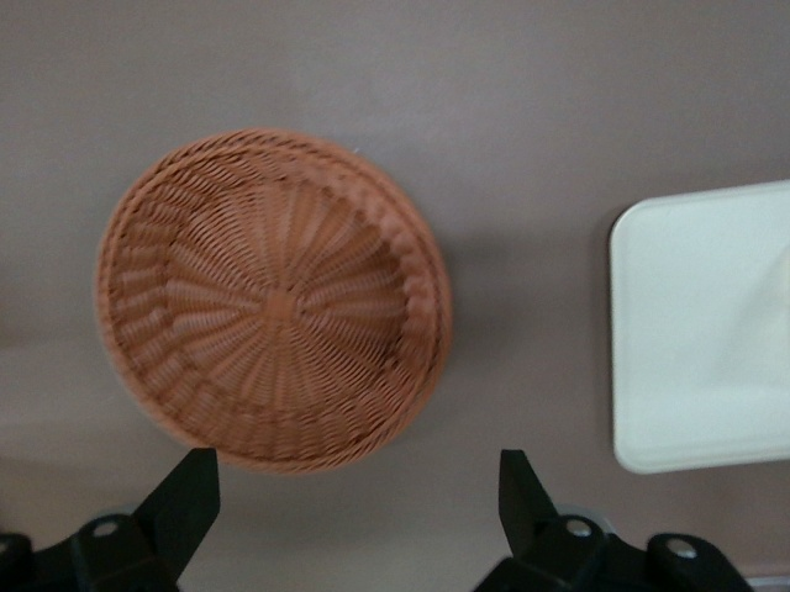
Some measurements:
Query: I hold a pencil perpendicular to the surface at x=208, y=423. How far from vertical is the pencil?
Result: 56 deg.
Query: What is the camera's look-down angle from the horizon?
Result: 76 deg.
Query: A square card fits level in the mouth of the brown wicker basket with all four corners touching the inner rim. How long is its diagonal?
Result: 273mm.
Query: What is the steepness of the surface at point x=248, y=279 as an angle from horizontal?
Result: 1 deg.
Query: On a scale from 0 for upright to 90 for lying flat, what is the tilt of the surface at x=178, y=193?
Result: 32 deg.
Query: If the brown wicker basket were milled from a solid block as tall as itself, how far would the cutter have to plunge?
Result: 47mm.
